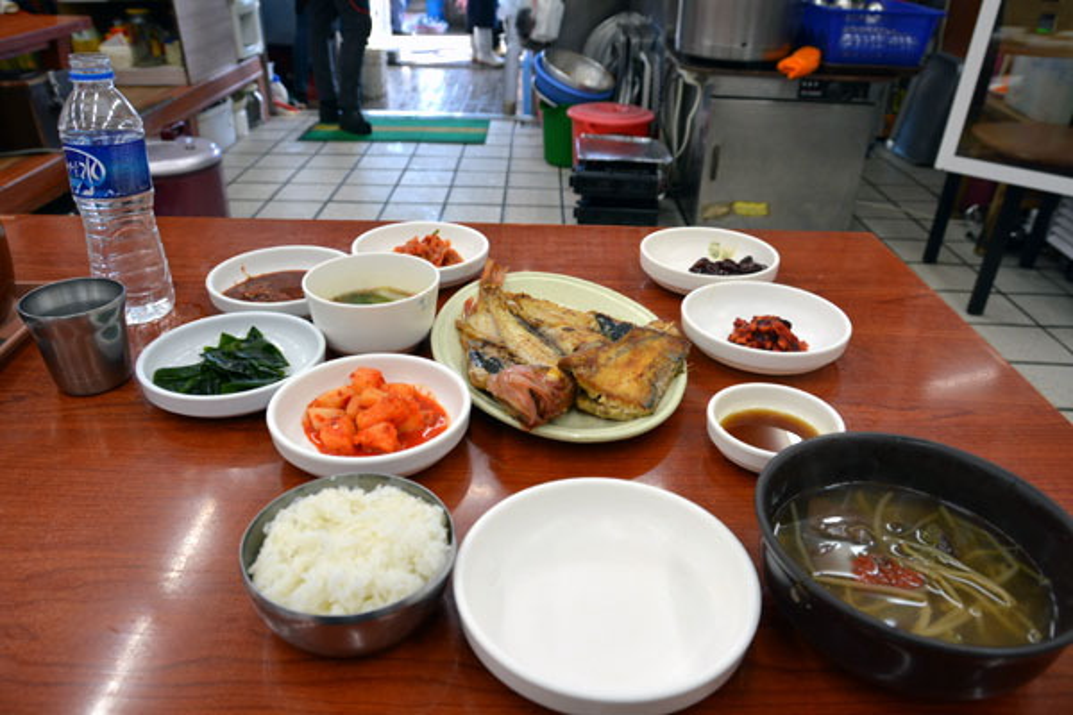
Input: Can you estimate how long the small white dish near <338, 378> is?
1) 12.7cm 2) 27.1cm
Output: 1
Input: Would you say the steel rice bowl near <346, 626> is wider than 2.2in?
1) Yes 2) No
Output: 1
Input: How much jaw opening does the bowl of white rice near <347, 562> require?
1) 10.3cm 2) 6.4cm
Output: 1
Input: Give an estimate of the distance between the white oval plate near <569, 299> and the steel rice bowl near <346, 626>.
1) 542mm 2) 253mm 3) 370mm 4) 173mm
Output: 3
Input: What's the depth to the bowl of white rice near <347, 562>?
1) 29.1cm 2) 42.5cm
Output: 2
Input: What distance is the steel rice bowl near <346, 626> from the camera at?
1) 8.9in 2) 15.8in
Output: 2
